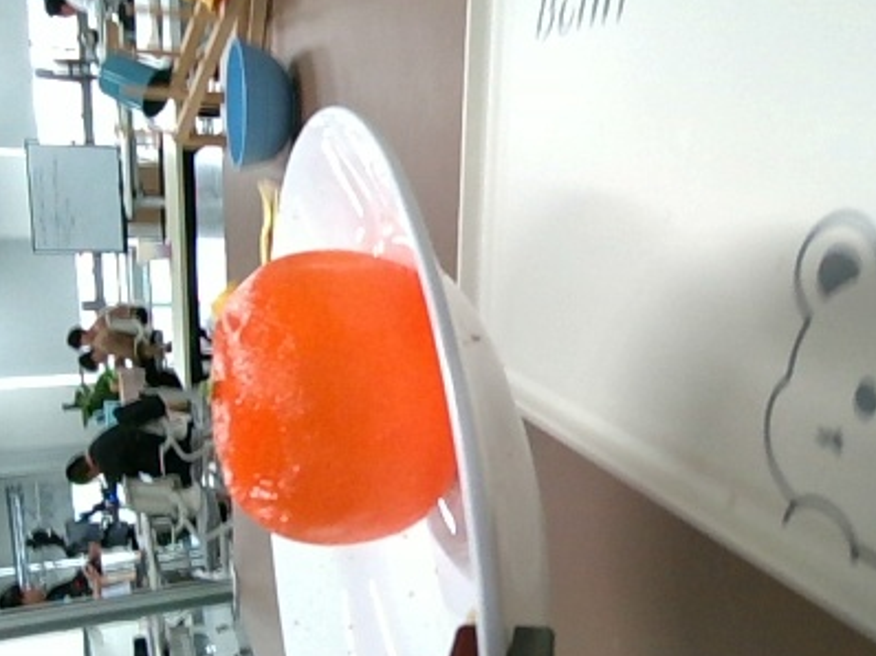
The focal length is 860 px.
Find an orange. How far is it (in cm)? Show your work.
Location: (331, 421)
Edges: (307, 255), (348, 542)
Size in the image = √((348 - 307)² + (542 - 255)²) = 290 px
Physical size ≈ 6.8 cm
Depth = focal length · physical size / size in the image = 860 · 6.8 / 290 = 20.2 cm
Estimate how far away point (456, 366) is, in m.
0.155
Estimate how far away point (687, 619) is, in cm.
32.6
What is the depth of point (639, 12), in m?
0.331
